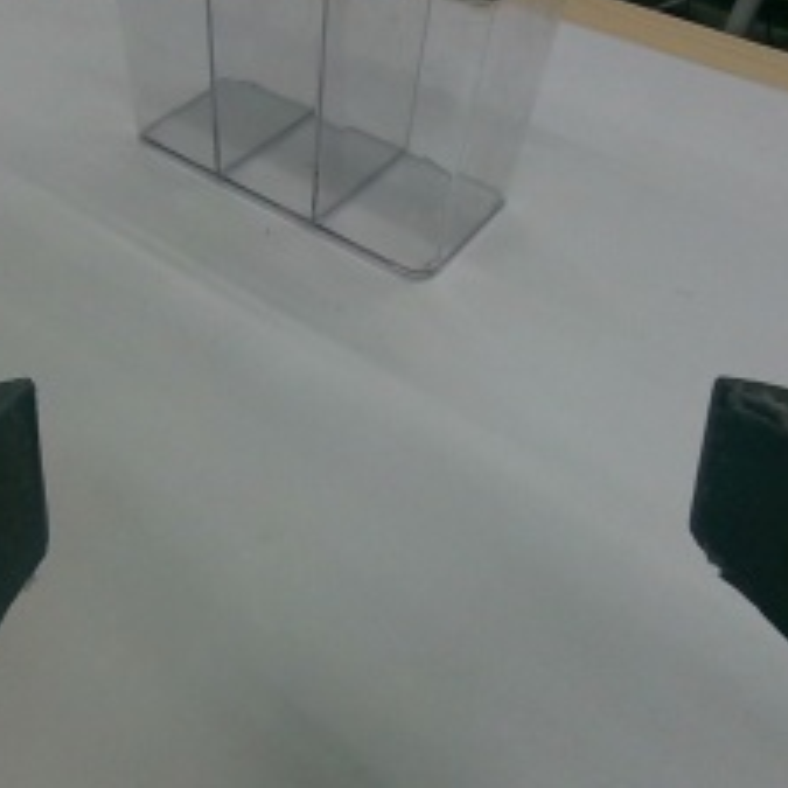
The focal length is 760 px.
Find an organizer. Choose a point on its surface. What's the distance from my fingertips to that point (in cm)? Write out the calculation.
Where the fingertips would meet: at (356, 411), depth ≈ 11.2 cm
Organizer: at (337, 64), depth ≈ 20.4 cm
Forward = object depth − fingertip depth = 20.4 − 11.2 = 9.2 cm
Right of the fingertips ≈ 0.2 cm
Down from the fingertips ≈ -8.7 cm
Straight-line distance = √(forward² + right² + down²) = √(9.2² + 0.2² + (-8.7)²) = 12.7 cm
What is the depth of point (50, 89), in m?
0.30
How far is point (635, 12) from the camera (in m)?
0.42
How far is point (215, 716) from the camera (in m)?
0.15
